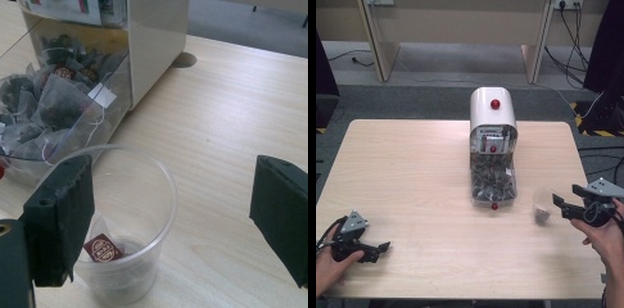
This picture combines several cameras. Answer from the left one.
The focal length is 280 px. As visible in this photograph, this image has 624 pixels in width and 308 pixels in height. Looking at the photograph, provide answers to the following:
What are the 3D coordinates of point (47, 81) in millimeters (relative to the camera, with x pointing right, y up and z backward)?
(-95, 64, -244)

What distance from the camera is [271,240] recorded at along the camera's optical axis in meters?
0.089

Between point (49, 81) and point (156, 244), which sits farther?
point (49, 81)

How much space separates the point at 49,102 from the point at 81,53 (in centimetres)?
9.4

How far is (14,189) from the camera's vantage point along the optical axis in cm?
25.1

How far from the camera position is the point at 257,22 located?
6.630ft

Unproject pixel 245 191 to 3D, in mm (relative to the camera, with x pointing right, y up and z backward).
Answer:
(81, -34, -249)

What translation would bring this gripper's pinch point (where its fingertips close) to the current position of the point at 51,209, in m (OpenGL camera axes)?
(-0.031, -0.005, 0.046)

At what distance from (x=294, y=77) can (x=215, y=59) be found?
110 millimetres

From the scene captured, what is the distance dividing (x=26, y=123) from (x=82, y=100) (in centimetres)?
5.9

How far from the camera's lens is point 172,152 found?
28.1 cm

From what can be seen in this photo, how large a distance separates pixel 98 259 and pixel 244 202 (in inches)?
5.38

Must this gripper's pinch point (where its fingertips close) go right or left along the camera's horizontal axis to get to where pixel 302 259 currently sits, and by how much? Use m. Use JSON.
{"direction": "right", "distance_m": 0.033}

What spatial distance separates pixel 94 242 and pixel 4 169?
0.376 ft

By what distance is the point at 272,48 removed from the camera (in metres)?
1.772

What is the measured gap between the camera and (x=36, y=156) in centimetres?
20.7

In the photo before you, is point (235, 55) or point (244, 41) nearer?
point (235, 55)

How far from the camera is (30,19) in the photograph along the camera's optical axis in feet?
0.904

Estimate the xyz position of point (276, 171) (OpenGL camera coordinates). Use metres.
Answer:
(0.038, -0.005, -0.088)

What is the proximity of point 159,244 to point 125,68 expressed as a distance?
180 mm

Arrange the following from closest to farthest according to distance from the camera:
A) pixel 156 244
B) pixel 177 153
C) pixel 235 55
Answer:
1. pixel 156 244
2. pixel 177 153
3. pixel 235 55

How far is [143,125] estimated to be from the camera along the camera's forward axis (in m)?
0.309

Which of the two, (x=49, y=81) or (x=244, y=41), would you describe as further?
(x=244, y=41)

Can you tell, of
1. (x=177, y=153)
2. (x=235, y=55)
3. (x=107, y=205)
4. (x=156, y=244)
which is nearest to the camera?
(x=156, y=244)

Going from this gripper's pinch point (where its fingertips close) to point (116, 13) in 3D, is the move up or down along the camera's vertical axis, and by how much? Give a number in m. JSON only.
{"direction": "up", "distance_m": 0.127}

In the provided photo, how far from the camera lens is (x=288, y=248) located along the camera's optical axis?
0.080 meters

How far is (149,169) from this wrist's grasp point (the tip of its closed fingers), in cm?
5.3
